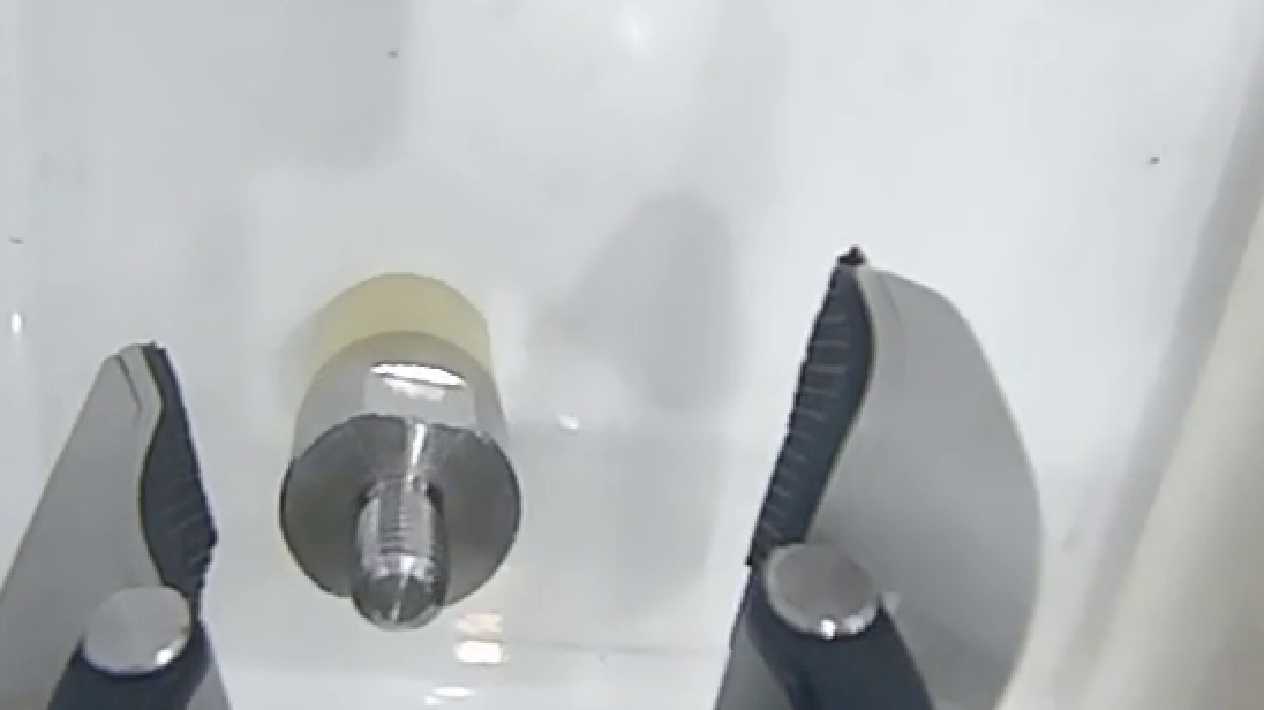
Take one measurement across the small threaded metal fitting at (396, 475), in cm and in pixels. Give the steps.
True size: about 2.4 cm
Opposite edges: (279, 503), (506, 449)
Apparent size = sqrt((506 - 279)^2 + (503 - 449)^2) = 233 px
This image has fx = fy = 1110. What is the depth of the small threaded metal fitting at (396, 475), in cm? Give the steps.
Depth = focal length * true size / apparent size = 1110 * 2.4 / 233 = 11.4 cm
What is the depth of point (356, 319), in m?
0.147
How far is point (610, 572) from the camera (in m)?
0.172
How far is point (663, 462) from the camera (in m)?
0.165
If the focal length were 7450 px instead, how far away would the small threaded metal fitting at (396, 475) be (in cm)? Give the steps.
Depth = focal length * true size / apparent size = 7450 * 2.4 / 233 = 76.7 cm
